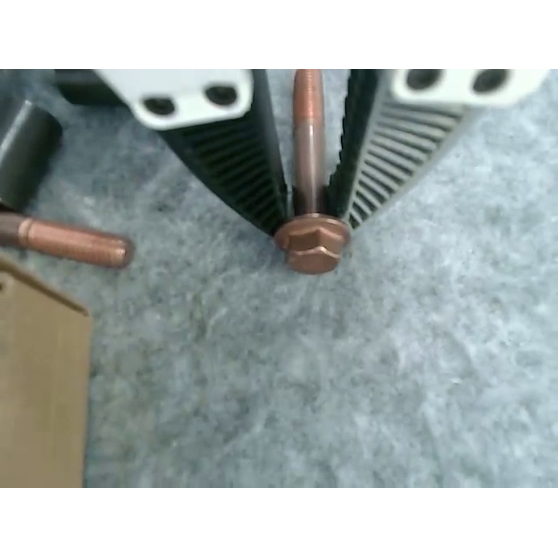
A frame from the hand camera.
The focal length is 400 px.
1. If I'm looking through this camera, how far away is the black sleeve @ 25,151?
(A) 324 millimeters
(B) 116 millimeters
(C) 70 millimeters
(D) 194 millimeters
(B) 116 millimeters
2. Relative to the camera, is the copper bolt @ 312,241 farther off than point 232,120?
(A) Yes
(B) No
(A) Yes
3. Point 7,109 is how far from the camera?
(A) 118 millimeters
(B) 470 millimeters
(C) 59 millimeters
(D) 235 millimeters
(A) 118 millimeters
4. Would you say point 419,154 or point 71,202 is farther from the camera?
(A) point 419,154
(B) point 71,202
(B) point 71,202
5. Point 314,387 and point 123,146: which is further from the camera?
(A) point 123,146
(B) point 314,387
(A) point 123,146
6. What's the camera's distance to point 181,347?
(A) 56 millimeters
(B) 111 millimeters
(B) 111 millimeters
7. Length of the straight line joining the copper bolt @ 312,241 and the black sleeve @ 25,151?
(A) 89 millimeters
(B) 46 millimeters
(A) 89 millimeters
